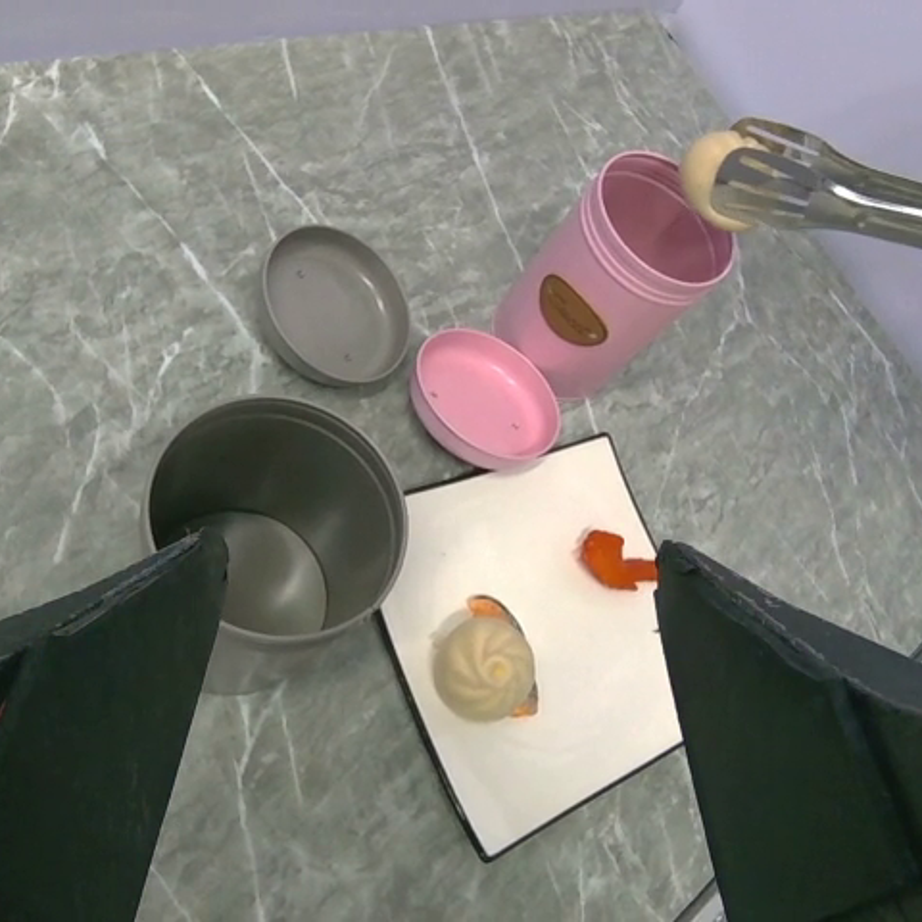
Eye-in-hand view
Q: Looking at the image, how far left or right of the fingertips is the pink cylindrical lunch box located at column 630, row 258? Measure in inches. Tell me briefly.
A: Estimate: 3.9 inches right.
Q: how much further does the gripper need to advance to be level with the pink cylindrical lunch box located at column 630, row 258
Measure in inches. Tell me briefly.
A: 11.8 inches ahead.
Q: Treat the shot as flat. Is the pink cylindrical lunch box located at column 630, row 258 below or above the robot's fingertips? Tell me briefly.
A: The pink cylindrical lunch box located at column 630, row 258 appears above the robot's fingertips in the shot.
